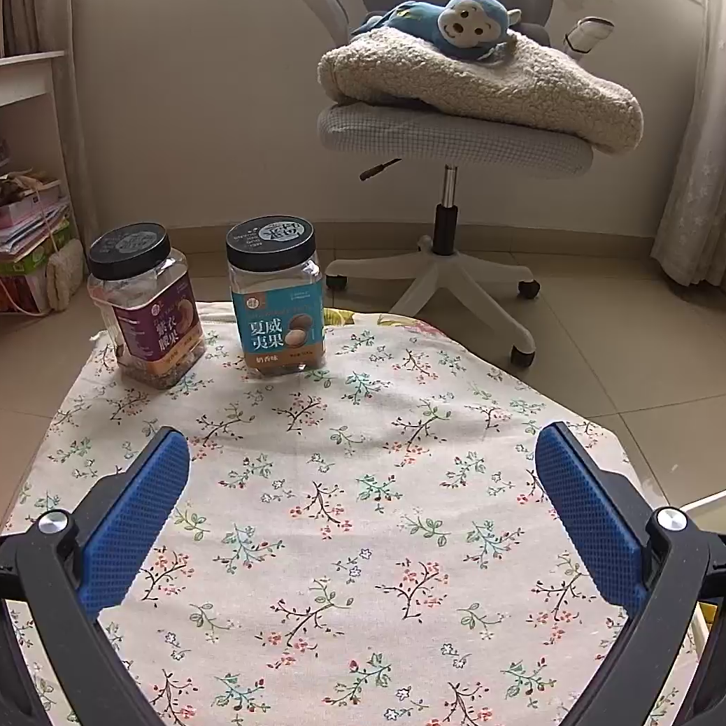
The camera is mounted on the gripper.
**If the blue toy monkey and the purple-label jar at <152, 307> were both pushed leftward across the camera's view, which of the blue toy monkey or the purple-label jar at <152, 307> would be in the lead?**
the purple-label jar

**To move the purple-label jar at <152, 307> onto the spot of the blue-label jar at <278, 296> by the shortest path, which way does it go in the image, left or right?**
right

**If detections are sorted by top-left-origin y in descending order, which comes first, the blue toy monkey or the purple-label jar at <152, 307>?**
the purple-label jar

**Trading the positions of the blue-label jar at <278, 296> and the blue toy monkey, which of them, the blue toy monkey or the blue-label jar at <278, 296>, moves to the right?**
the blue-label jar

